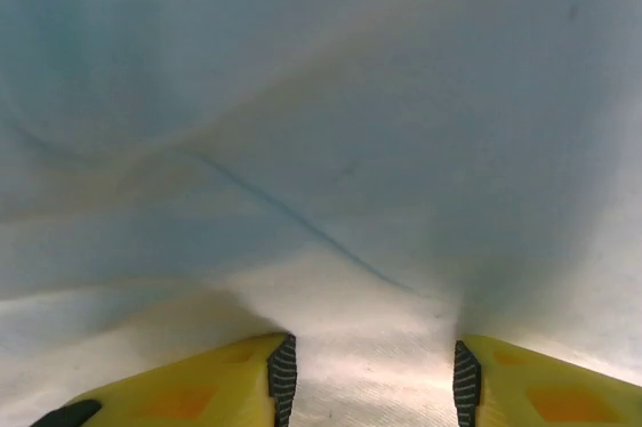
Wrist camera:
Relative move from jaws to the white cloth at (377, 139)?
Right by 0.1 centimetres / up by 4.9 centimetres / back by 0.1 centimetres.
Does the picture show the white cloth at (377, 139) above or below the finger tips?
Above.
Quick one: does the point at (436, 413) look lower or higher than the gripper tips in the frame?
Lower.
